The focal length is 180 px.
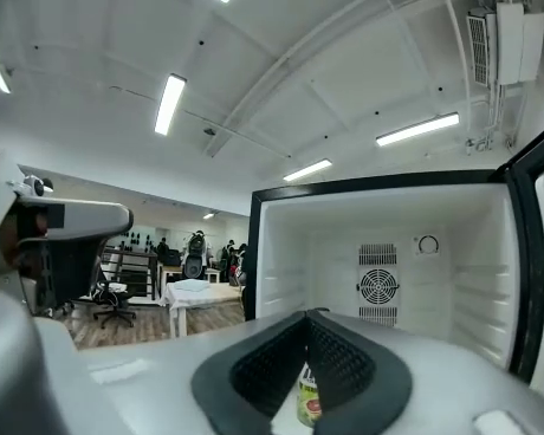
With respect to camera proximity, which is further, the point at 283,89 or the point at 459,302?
the point at 283,89

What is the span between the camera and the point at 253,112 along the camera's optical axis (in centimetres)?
283.7

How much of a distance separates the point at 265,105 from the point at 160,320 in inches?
150.31

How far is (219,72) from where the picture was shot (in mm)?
2288

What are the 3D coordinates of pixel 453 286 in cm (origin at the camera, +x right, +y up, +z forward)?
(38.0, -15.1, 24.5)

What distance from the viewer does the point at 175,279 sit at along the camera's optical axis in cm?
425.6

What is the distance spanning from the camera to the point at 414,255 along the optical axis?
31.7cm

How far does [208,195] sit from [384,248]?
14.557 feet

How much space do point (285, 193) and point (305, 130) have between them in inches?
138.01

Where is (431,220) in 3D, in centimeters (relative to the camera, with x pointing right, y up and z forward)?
(31.1, -0.5, 26.7)

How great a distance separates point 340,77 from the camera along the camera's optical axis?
204.6 cm

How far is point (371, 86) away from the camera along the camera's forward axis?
2043mm

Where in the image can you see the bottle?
(309, 397)

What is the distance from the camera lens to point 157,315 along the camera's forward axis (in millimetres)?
2738

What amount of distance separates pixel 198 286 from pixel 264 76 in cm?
276.2

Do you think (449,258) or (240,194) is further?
(240,194)

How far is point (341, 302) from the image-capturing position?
379 mm
